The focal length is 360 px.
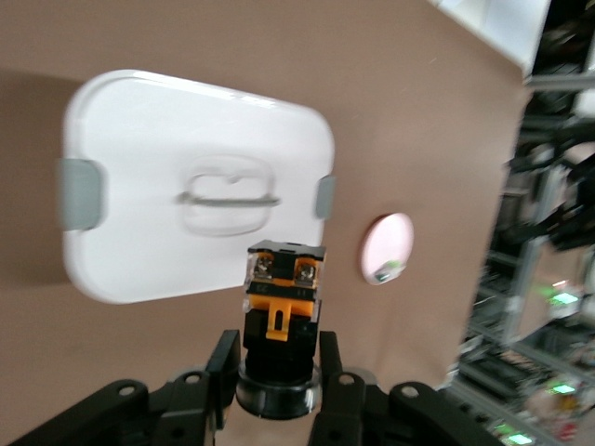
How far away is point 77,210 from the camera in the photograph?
327 mm

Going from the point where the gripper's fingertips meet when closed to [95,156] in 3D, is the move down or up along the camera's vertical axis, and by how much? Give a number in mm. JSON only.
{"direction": "up", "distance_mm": 127}

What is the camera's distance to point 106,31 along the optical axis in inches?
17.11

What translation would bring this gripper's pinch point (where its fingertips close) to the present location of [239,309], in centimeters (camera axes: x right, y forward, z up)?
(-10.4, 51.1, -9.3)

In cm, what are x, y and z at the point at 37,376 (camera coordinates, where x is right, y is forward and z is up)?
(-35.6, 48.4, -20.3)

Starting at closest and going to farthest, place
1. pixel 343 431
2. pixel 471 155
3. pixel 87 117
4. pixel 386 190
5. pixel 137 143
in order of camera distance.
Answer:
pixel 343 431 < pixel 87 117 < pixel 137 143 < pixel 386 190 < pixel 471 155

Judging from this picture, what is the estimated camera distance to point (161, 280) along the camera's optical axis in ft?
1.310

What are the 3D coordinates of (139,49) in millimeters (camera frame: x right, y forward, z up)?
(-208, 463, 230)

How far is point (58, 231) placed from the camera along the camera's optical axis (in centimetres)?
45.6

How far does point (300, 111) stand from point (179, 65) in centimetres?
18.8

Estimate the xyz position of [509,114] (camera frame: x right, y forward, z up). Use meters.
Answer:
(0.702, 1.197, 0.376)

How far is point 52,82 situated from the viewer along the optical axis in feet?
1.361

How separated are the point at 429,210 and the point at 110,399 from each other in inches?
39.77

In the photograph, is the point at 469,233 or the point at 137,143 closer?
the point at 137,143

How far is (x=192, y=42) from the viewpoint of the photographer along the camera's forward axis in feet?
1.644

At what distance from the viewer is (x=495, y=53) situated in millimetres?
1031

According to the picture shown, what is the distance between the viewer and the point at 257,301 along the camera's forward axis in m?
0.138

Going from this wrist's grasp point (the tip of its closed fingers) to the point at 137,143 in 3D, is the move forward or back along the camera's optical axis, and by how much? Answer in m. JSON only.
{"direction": "forward", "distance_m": 0.183}

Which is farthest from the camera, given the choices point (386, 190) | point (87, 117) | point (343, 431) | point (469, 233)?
point (469, 233)

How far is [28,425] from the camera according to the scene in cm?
49.2

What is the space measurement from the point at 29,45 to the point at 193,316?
1.420ft

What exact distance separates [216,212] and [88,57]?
0.804 feet

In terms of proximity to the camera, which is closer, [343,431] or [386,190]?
[343,431]

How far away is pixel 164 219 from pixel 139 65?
0.230 meters

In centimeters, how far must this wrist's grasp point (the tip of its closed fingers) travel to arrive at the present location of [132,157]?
27.2

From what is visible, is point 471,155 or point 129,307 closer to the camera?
point 129,307

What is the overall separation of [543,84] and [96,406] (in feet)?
4.781
